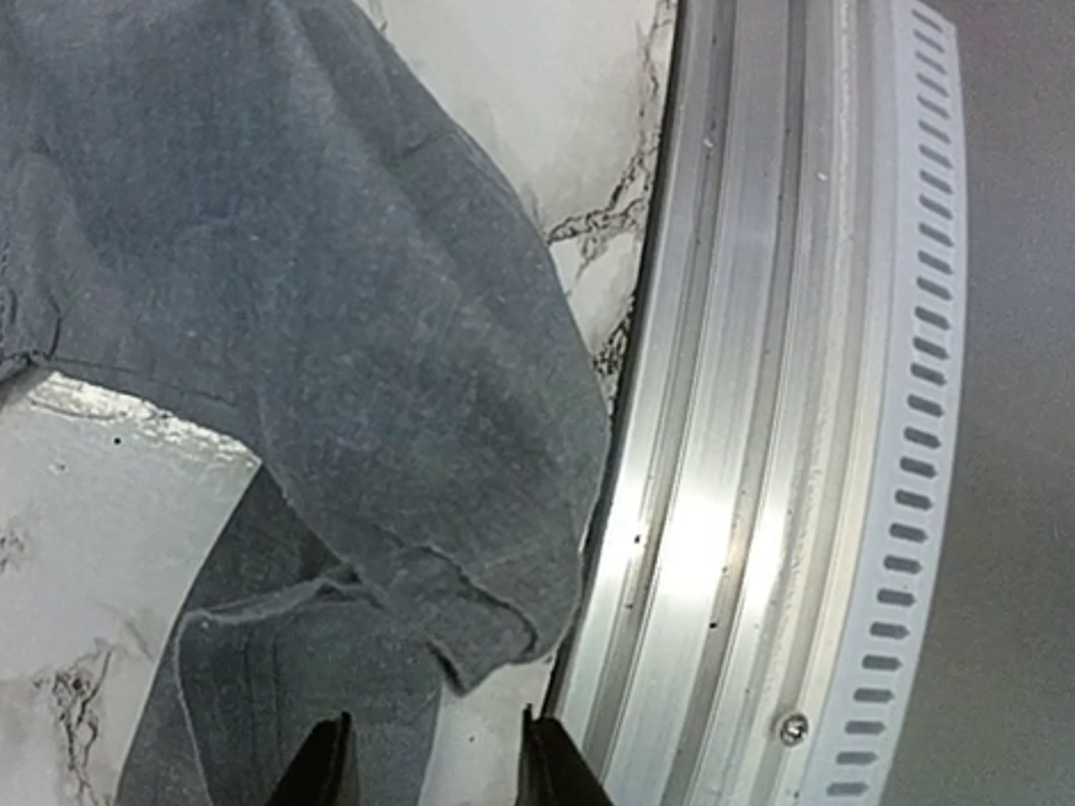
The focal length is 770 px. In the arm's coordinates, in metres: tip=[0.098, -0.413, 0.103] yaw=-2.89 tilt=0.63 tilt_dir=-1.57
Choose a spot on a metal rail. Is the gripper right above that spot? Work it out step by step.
Metal rail: pixel (783, 361)
Going straight down, the gripper lands at: (379, 639)
Offset right in the picture ≈ 0.121 m
Offset up in the picture ≈ 0.068 m
Picture right, in the arm's axes = (cos(yaw), sin(yaw)) = (cos(-2.89), sin(-2.89)) = (-0.969, -0.249)
Picture up, in the arm's axes = (-sin(yaw), cos(yaw)) = (0.249, -0.969)
Move = offset right × picture right + offset up × picture up = 0.121 × (-0.969, -0.249) + 0.068 × (0.249, -0.969) = (-0.100, -0.096) m
New position = tip + move = (0.098, -0.413) + (-0.100, -0.096) = (-0.002, -0.509) m
Distance to move = √((-0.100)² + (-0.096)²) = 0.139 m
Lined up (within 0.02 m)? 0.139 ≥ 0.02, so no
